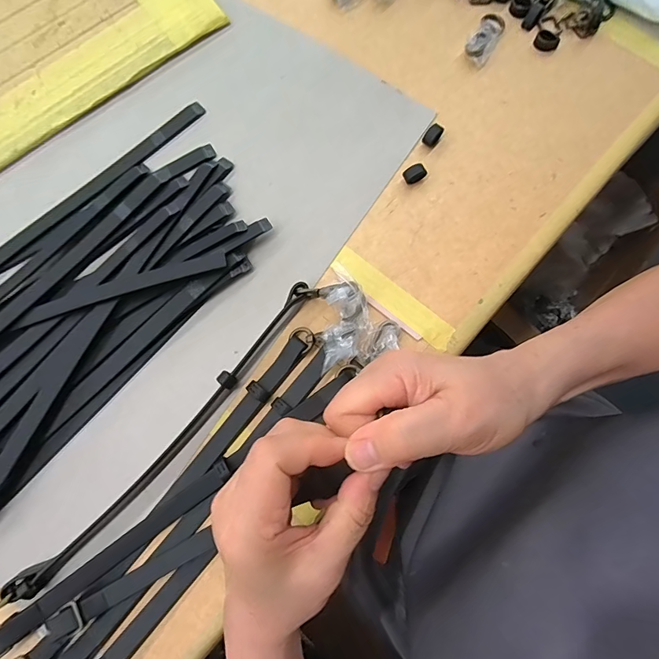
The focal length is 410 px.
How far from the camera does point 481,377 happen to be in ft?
0.706

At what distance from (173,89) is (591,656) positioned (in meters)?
0.514

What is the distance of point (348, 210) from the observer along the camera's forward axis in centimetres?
37.7

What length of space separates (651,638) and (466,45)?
1.528ft

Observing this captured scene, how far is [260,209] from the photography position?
378 millimetres

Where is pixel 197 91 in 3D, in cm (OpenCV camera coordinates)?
(-12.8, -23.2, 40.1)

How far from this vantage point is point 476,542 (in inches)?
10.51

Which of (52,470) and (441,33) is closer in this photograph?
(52,470)

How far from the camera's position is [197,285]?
35.2 centimetres

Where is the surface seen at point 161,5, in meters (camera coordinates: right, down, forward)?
(-0.168, -0.324, 0.413)

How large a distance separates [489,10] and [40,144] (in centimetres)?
46.2

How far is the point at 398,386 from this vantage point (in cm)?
21.5

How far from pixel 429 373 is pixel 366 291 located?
6.11 inches

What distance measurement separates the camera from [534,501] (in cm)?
25.7

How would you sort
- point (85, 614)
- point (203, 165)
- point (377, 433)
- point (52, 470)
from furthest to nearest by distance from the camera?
point (203, 165)
point (52, 470)
point (85, 614)
point (377, 433)

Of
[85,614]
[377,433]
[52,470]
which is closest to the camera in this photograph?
[377,433]

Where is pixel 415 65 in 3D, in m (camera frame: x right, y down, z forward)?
(0.085, -0.262, 0.411)

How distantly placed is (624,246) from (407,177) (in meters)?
0.990

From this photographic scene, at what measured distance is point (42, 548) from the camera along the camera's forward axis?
321mm

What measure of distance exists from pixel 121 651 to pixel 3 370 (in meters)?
0.242

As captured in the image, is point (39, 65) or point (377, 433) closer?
point (377, 433)

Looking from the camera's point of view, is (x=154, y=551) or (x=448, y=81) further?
(x=448, y=81)

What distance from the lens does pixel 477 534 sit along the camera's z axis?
0.274 m
